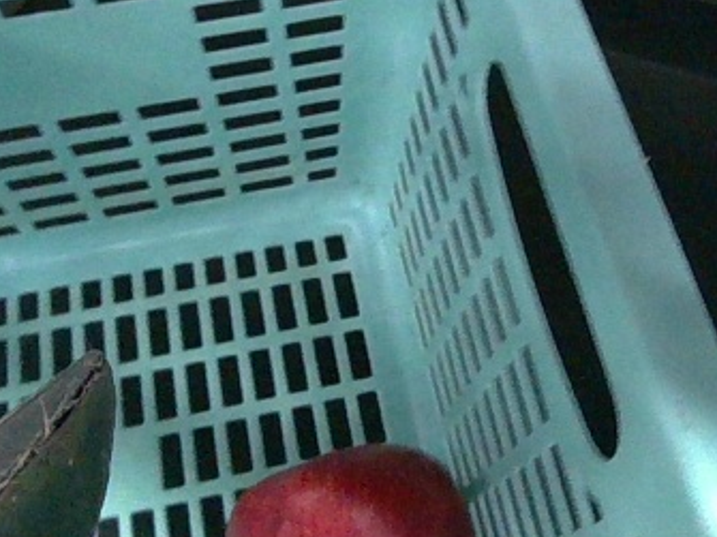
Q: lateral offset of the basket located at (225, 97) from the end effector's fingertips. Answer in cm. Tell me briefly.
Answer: Probably 7.2 centimeters left.
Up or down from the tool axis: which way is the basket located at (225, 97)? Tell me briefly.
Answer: Move down.
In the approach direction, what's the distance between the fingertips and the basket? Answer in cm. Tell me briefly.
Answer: 22.3 centimeters ahead.
